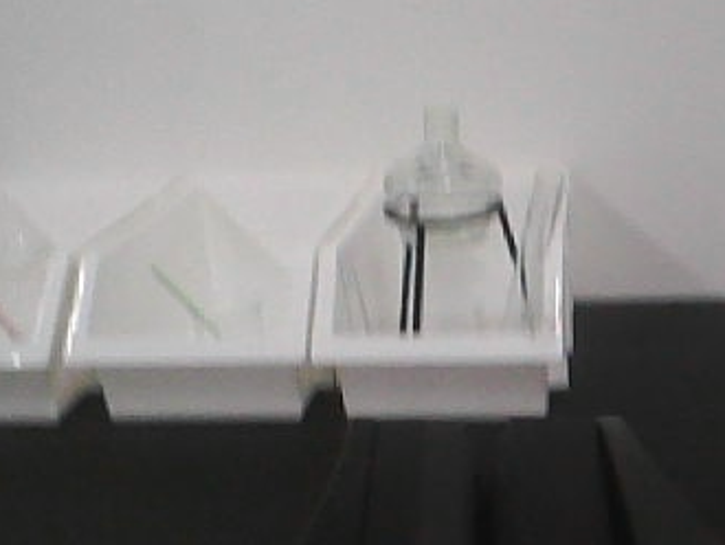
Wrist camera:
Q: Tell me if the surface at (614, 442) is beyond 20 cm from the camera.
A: No.
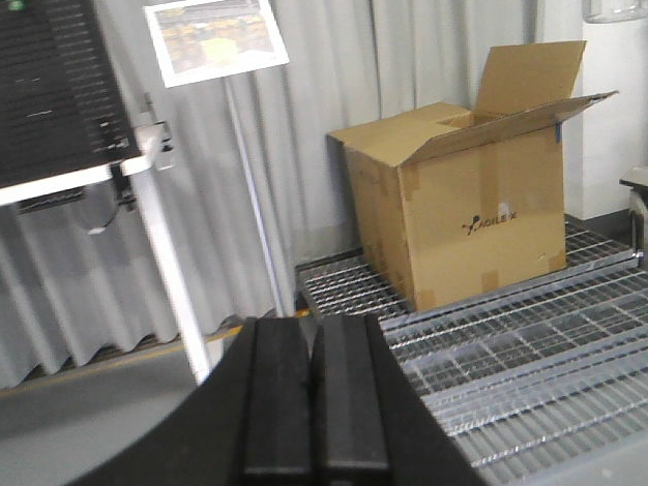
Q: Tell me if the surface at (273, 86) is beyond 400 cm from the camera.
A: No.
